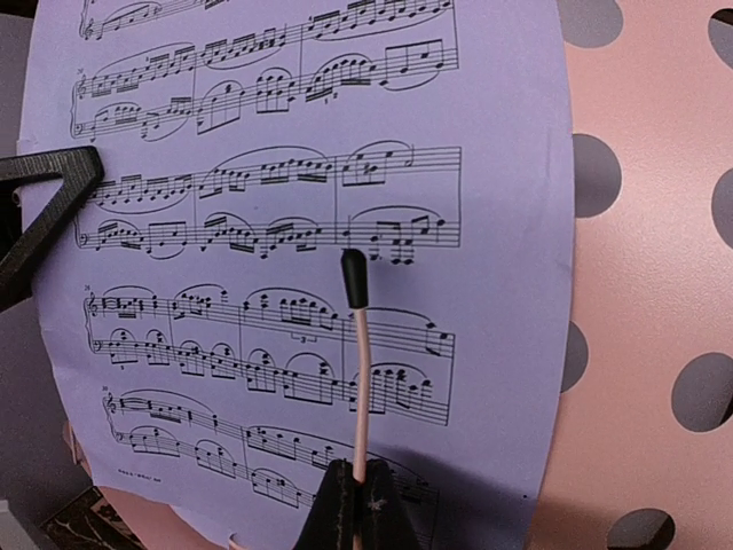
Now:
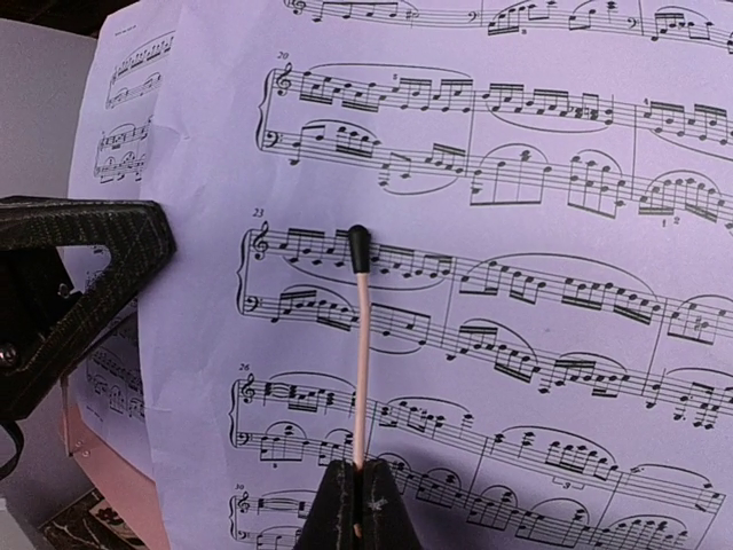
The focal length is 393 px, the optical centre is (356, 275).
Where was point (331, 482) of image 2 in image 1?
on the gripper
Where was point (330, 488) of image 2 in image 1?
on the gripper
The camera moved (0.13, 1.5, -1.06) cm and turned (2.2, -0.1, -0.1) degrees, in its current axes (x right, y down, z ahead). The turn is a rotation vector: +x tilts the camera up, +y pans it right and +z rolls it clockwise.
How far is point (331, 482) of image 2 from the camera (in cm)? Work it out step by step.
In image 1: it moves with the camera, so can't triangulate
Estimated depth ≈ 7.9 cm
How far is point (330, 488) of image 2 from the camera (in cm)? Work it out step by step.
In image 1: it moves with the camera, so can't triangulate
Estimated depth ≈ 7.6 cm
